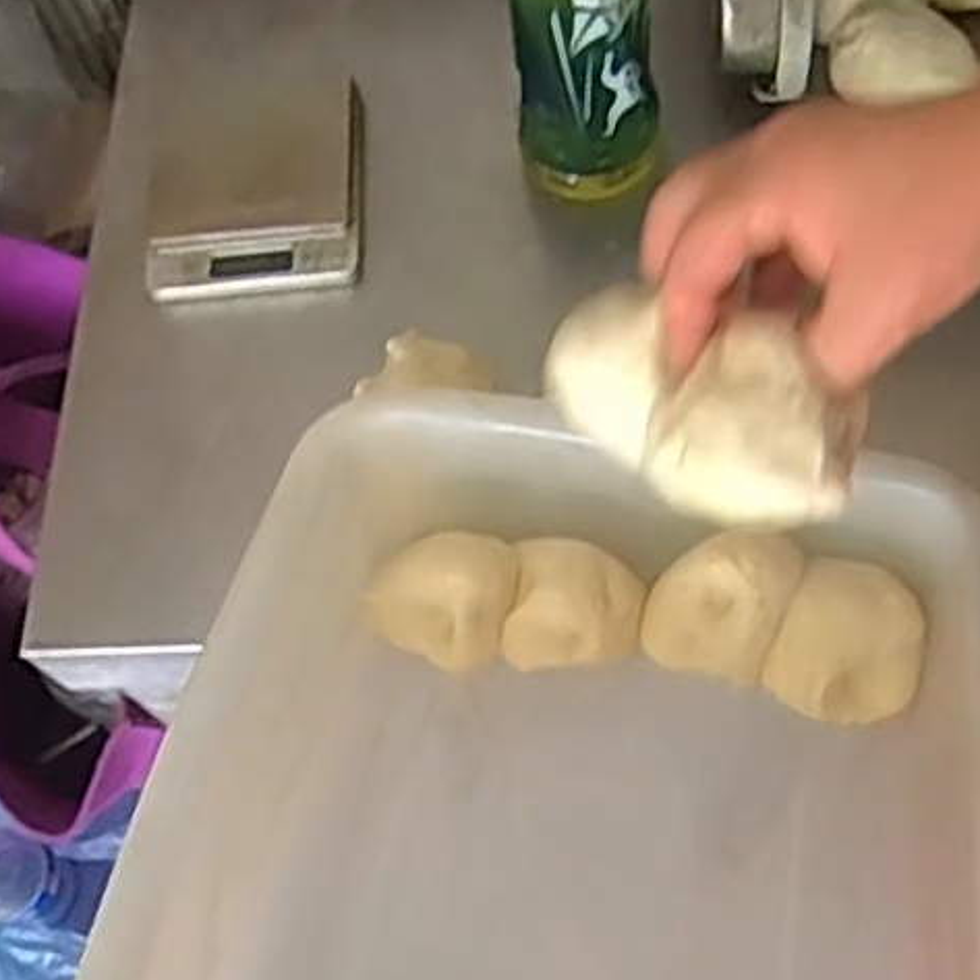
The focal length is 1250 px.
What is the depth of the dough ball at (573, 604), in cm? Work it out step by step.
Endpoints: (505, 615), (642, 615)
True size ≈ 5.5 cm
Apparent size = 642 - 505 = 137 px
Depth = focal length · true size / apparent size = 1250 · 5.5 / 137 = 50.2 cm
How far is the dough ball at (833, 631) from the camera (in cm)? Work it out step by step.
Endpoints: (846, 559), (846, 726)
True size ≈ 6.5 cm
Apparent size = 726 - 559 = 167 px
Depth = focal length · true size / apparent size = 1250 · 6.5 / 167 = 48.7 cm
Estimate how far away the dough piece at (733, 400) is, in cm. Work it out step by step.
Endpoints: (548, 400), (866, 400)
True size ≈ 9.7 cm
Apparent size = 866 - 548 = 318 px
Depth = focal length · true size / apparent size = 1250 · 9.7 / 318 = 38.1 cm
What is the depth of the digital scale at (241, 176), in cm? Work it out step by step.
Endpoints: (254, 84), (254, 296)
True size ≈ 10.7 cm
Apparent size = 296 - 84 = 212 px
Depth = focal length · true size / apparent size = 1250 · 10.7 / 212 = 63.1 cm
